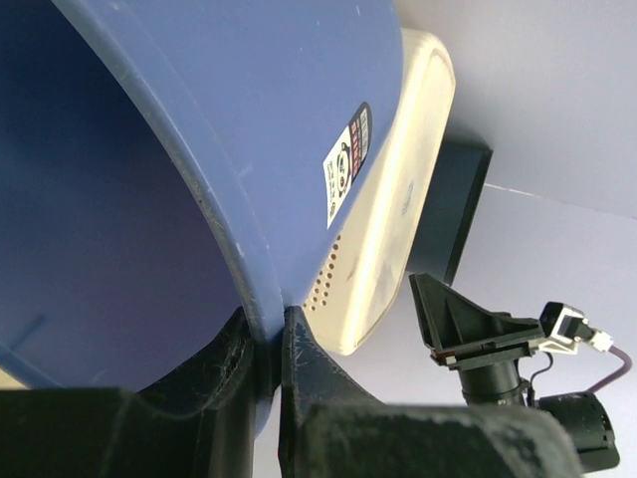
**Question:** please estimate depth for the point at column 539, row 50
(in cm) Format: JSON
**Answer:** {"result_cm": 49.9}

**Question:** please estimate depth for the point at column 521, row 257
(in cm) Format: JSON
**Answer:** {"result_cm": 79.1}

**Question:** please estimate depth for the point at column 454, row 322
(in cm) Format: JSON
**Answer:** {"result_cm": 44.0}

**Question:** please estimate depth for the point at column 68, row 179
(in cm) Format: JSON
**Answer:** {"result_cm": 19.5}

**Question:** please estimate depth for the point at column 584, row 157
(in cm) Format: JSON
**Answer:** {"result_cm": 64.8}

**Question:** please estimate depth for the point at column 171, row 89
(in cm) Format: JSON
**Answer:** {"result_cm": 7.7}

